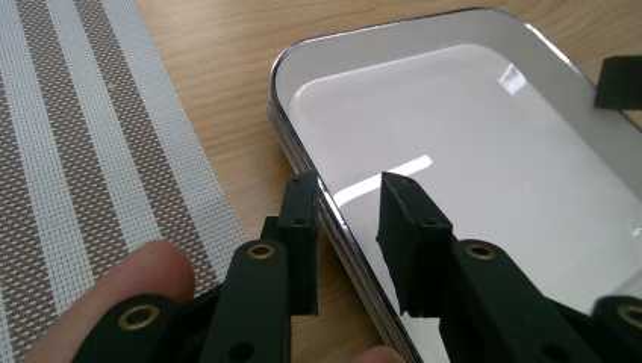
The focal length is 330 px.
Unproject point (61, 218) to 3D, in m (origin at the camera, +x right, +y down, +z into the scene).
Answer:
(-0.088, 0.013, 0.111)

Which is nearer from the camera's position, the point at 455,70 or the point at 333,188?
the point at 333,188

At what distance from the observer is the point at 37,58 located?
0.456 ft

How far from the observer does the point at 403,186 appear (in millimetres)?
88

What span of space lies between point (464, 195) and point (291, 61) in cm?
9.6

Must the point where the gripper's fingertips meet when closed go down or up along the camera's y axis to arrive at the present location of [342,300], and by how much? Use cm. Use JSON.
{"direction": "down", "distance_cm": 3.7}

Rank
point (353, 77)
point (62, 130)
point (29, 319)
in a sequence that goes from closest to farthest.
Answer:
point (29, 319) < point (62, 130) < point (353, 77)

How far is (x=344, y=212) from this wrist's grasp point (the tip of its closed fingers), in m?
0.01

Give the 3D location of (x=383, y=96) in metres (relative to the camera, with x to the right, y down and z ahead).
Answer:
(0.033, -0.044, 0.169)

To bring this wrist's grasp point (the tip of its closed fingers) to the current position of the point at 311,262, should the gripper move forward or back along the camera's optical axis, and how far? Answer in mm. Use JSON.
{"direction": "back", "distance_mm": 40}

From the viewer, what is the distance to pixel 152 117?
0.14m

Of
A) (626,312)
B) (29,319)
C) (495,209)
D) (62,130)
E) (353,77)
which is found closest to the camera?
(626,312)

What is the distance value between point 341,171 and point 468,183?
6.4 cm

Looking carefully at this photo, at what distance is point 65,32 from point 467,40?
0.685 ft

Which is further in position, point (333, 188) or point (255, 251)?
point (333, 188)

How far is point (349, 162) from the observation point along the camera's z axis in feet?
0.46

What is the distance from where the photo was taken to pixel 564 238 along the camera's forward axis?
5.85 inches

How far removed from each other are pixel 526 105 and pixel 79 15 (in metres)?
0.24

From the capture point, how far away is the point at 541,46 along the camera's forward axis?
179 millimetres

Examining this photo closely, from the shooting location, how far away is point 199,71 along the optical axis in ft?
0.51

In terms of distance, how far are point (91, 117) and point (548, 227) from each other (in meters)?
0.20

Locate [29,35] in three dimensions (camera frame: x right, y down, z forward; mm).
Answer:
(-128, -64, 143)

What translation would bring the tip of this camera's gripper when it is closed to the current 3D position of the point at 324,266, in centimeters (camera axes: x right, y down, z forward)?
(-0.9, 2.6, 1.0)

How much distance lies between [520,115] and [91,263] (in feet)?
0.69

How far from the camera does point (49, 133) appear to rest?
0.407 ft

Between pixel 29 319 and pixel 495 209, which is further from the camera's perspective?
pixel 495 209

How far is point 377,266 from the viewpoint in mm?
110
